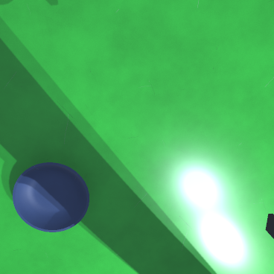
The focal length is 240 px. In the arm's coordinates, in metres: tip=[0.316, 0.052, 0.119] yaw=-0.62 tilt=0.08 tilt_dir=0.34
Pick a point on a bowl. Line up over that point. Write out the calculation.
Bowl: pixel (50, 197)
Going straight down, the gripper lands at: (108, 119)
Gap right in the image ≈ -0.076 m
Gap up in the image ≈ -0.097 m
Image right, in the arm's axes = (cos(yaw), sin(yaw)) = (cos(-0.62), sin(-0.62)) = (0.814, -0.581)
Image up, in the arm's axes = (-sin(yaw), cos(yaw)) = (0.581, 0.814)
Move = gap right × image right + gap up × image up = -0.076 × (0.814, -0.581) + (-0.097) × (0.581, 0.814) = (-0.118, -0.035) m
Target = tip + move = (0.316, 0.052) + (-0.118, -0.035) = (0.198, 0.017) m
Length of the move = √((-0.118)² + (-0.035)²) = 0.123 m
Already lined up (within 0.02 m)? 0.123 ≥ 0.02, so no
